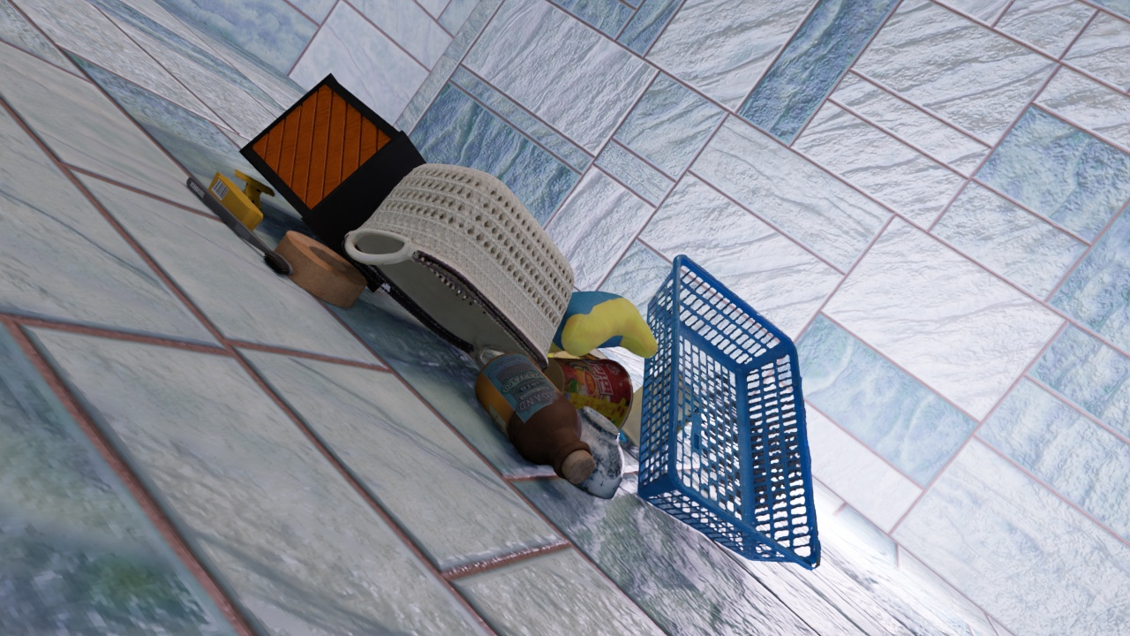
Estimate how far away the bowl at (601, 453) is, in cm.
84.3
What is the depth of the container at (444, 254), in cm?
86.2
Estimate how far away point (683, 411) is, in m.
1.121
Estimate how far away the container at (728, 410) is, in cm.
103.5
